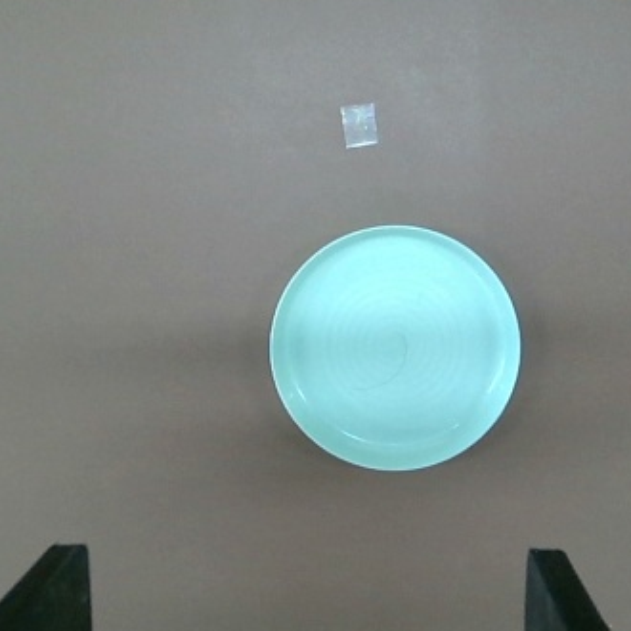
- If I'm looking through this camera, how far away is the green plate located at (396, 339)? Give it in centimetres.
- About 56.0cm from the camera.
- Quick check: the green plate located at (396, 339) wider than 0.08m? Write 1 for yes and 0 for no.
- 1
